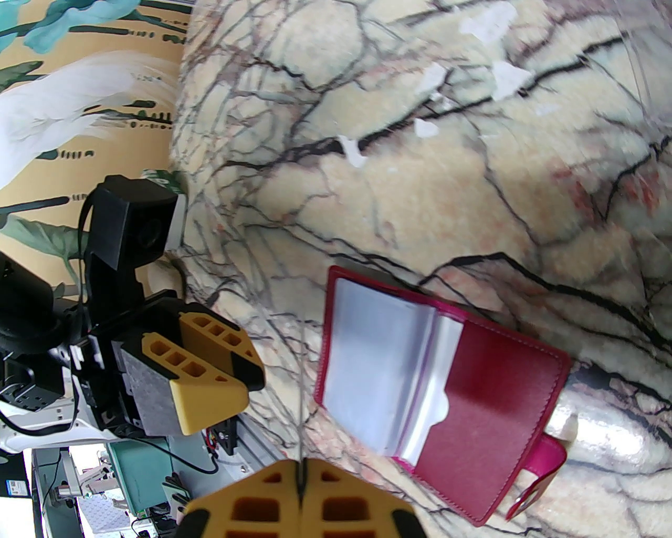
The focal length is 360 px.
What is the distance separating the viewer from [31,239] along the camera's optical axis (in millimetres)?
526

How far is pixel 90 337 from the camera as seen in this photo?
0.165 meters

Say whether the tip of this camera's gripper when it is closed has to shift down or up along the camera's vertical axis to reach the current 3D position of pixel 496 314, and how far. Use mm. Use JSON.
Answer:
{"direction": "up", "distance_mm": 29}

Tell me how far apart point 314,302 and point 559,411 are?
7.11 inches

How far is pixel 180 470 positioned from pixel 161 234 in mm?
736

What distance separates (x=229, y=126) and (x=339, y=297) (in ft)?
0.833

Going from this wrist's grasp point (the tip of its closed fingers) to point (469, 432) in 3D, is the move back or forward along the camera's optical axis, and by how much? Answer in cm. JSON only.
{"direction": "forward", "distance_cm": 5.2}

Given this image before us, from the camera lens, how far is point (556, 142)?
0.360 ft

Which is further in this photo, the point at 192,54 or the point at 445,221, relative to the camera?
the point at 192,54

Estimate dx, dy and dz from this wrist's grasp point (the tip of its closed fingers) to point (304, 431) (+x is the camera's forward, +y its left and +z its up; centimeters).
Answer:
(18.2, 0.2, -8.3)

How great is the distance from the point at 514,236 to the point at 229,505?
145 millimetres

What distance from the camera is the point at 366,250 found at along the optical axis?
0.687 feet

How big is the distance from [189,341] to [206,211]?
25.6 centimetres

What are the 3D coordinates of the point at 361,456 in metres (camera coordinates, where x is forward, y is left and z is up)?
(0.216, -0.040, -0.128)

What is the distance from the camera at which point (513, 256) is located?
5.27 inches

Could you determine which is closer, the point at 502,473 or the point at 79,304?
the point at 502,473

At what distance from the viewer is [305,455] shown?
273 mm

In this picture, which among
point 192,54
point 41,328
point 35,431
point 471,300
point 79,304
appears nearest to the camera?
point 471,300

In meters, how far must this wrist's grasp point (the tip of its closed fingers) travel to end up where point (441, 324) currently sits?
0.098

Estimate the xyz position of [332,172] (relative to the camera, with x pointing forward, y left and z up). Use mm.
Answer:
(232, -19, 67)

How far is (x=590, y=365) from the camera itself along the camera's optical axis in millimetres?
101

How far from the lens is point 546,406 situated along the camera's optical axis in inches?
4.35

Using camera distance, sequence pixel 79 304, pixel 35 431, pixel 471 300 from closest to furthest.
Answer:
pixel 471 300 → pixel 79 304 → pixel 35 431

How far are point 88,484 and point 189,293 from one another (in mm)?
1109

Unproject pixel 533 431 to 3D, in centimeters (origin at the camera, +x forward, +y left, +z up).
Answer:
(11.4, -9.9, -6.9)

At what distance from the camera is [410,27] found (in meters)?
0.163

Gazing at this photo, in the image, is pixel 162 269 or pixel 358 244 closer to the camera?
pixel 358 244
